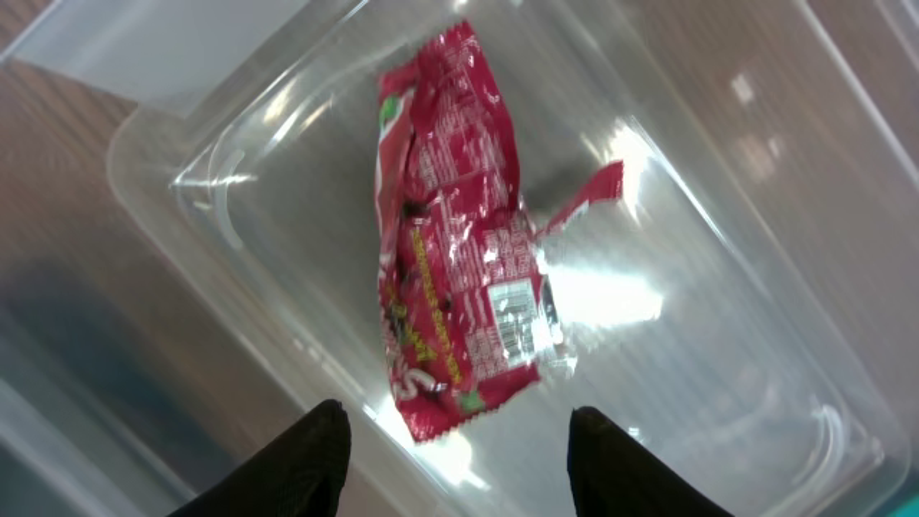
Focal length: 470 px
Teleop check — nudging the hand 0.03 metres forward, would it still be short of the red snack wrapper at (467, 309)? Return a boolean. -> True
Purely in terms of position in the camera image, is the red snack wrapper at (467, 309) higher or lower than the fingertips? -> Higher
